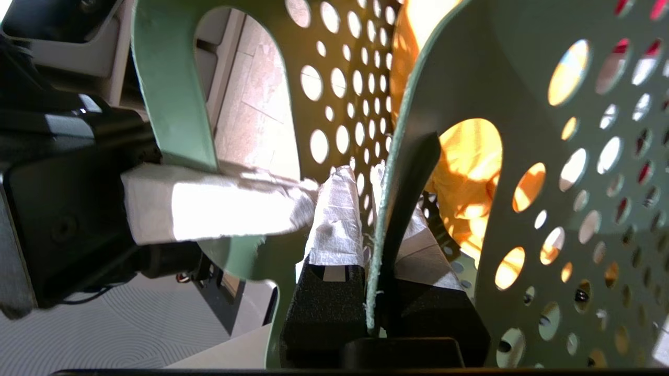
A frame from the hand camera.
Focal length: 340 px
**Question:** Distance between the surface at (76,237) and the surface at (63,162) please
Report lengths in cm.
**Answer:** 3 cm.

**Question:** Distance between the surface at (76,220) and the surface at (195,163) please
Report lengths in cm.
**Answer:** 4 cm.

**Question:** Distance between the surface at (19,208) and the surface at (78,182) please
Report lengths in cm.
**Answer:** 2 cm.

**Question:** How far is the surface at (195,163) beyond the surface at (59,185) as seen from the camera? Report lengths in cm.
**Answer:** 3 cm.

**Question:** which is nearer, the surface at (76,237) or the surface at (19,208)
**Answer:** The surface at (19,208).

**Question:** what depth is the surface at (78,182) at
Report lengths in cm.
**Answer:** 11 cm.

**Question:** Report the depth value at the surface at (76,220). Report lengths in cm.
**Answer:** 11 cm.

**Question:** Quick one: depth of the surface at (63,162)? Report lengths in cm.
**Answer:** 11 cm.

